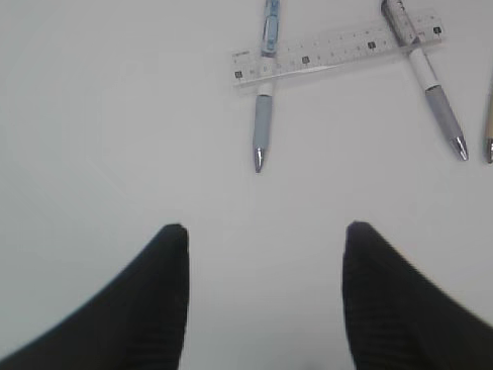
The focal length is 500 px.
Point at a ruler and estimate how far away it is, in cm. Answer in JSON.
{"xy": [330, 49], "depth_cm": 36.4}
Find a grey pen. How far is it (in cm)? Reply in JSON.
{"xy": [393, 10], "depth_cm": 37.6}
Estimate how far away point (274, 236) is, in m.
0.334
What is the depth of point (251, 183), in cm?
34.5
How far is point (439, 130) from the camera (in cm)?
35.4
